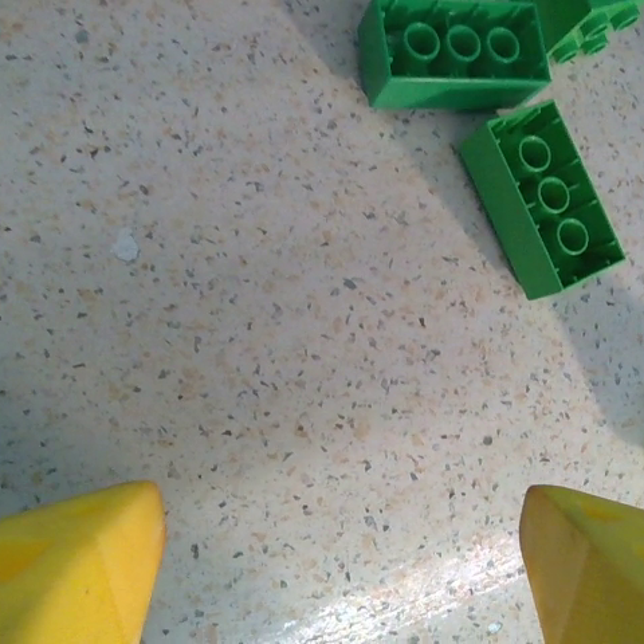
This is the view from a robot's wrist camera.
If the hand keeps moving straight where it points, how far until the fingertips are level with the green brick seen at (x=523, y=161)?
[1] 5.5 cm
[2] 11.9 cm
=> [2]
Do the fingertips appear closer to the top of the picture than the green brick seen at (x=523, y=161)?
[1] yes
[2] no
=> [2]
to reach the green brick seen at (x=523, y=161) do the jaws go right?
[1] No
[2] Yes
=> [2]
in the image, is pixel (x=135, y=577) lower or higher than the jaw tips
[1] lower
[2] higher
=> [1]
